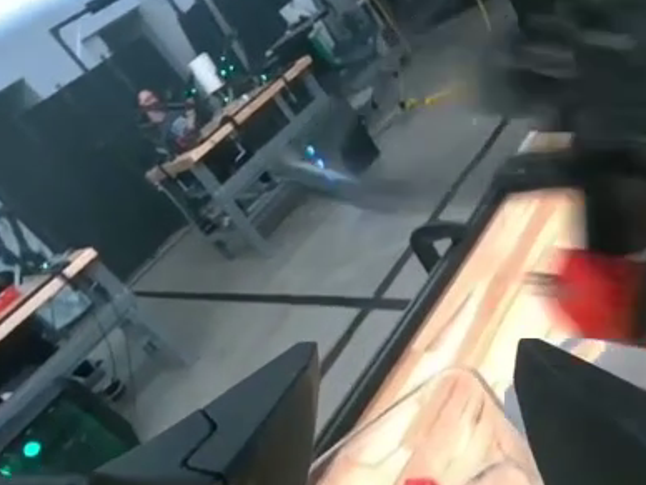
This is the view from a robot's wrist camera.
For the spot at <365, 250> versus the spot at <15, 22>, the deeper object is the spot at <15, 22>.
Between the spot at <340, 45> and the spot at <561, 374>, the nearer to the camera turns out to be the spot at <561, 374>.
Relative to the camera, the spot at <159, 122> sits at a depth of 4.3 m.
The distance from the camera to the spot at <2, 77> comes out to 4.4 m.
The spot at <74, 165> sits 4.5 m from the camera.
The segment joining the spot at <74, 165> and the spot at <159, 122> has a length of 0.8 m.
